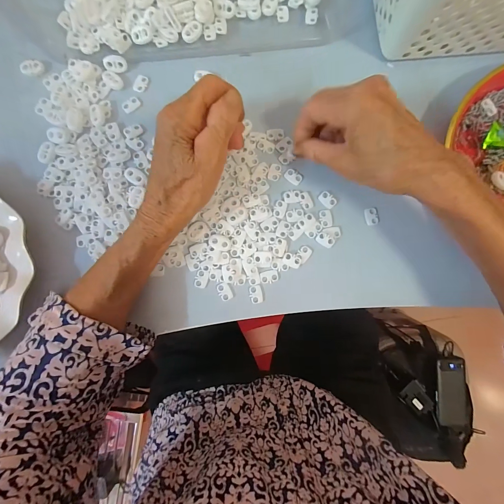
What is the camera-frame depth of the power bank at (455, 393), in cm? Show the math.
Opposite edges: (449, 356), (454, 430)
Physical span across the view ≈ 17.4 cm
Span in the image = √((454 - 449)² + (430 - 356)²) = 74 px
Focal length ≈ 270 px
Depth = focal length · physical span / span in the image = 270 · 17.4 / 74 = 63.5 cm
